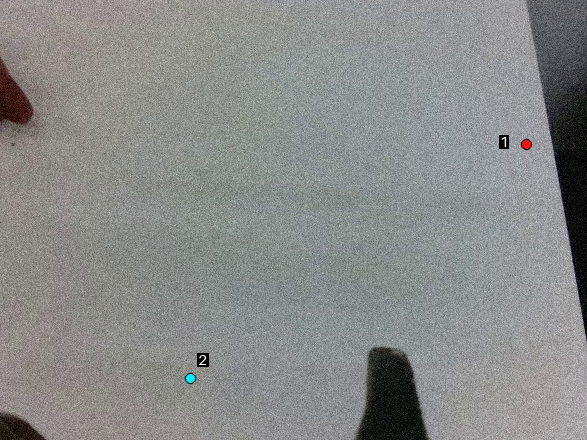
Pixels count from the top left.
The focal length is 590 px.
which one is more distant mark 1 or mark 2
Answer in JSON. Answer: {"answer": "mark 1"}
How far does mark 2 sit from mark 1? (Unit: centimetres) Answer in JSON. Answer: {"answer_cm": 38.2}
